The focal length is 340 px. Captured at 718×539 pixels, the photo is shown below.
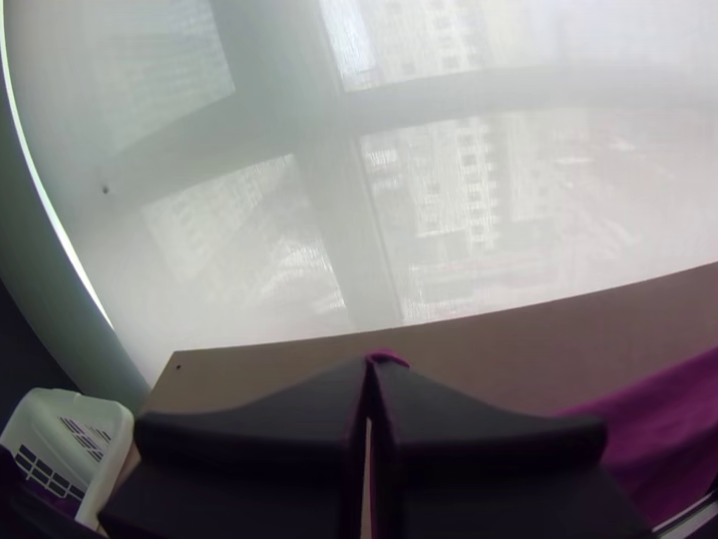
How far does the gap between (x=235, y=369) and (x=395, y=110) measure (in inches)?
13.23

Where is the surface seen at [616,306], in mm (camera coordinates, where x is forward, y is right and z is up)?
(235, 222, -31)

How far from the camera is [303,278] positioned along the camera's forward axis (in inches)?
19.98

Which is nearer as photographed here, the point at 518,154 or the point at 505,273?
the point at 518,154

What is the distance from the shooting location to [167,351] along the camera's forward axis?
0.63 meters

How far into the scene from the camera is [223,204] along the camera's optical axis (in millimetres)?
450

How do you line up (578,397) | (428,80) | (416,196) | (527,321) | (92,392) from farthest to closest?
1. (92,392)
2. (416,196)
3. (428,80)
4. (527,321)
5. (578,397)

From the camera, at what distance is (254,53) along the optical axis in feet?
1.12

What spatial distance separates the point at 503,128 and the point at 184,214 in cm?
45.6

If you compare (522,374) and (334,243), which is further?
(334,243)

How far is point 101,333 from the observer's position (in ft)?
2.16

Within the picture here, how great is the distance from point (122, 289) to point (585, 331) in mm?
725

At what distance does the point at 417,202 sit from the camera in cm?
44.1

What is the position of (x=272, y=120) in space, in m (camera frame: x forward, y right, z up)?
(0.387, -0.107, 0.184)

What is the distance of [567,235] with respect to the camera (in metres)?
0.44

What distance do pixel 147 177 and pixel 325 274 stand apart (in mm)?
314

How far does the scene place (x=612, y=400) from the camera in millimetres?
171

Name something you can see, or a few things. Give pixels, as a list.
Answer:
- t-shirt (388, 356)
